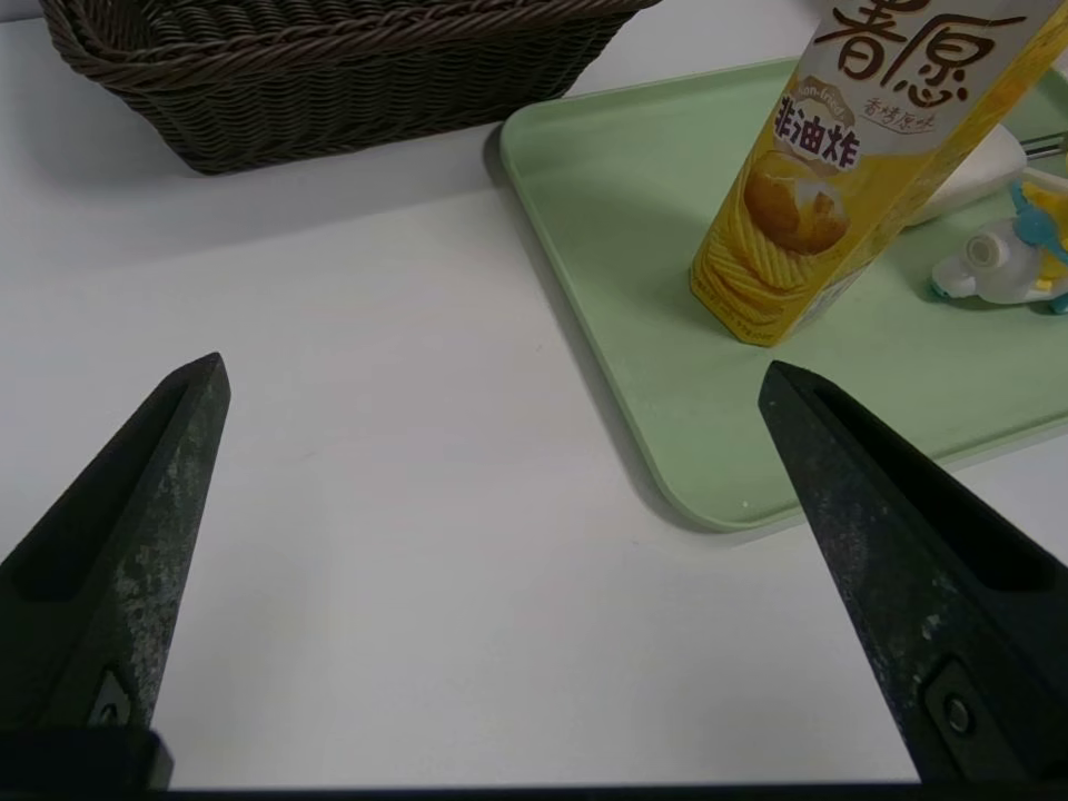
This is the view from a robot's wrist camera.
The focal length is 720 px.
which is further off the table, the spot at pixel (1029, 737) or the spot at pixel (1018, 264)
spot at pixel (1029, 737)

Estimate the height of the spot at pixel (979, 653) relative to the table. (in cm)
22.6

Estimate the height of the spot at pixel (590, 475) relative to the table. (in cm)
0.0

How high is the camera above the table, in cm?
30.1

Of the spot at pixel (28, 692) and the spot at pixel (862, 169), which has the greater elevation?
spot at pixel (28, 692)

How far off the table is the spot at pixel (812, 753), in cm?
0.0

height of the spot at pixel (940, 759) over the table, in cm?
21.3

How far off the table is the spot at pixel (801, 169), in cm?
10.3

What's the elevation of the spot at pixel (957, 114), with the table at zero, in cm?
14.8

